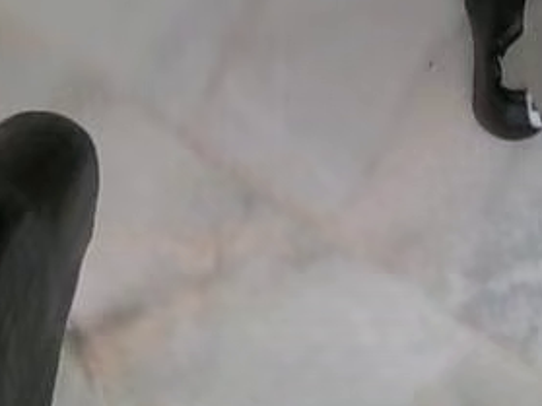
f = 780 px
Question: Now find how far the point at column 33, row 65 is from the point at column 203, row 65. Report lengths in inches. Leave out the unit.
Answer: 5.5

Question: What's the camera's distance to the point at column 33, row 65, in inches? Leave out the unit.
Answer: 24.5

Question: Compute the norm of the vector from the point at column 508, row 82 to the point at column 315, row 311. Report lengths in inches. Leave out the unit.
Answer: 9.7

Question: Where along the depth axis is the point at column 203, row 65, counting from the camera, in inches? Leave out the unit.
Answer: 23.8

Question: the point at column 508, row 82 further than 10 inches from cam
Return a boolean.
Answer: True

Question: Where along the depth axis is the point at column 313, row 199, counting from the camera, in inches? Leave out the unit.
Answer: 24.7

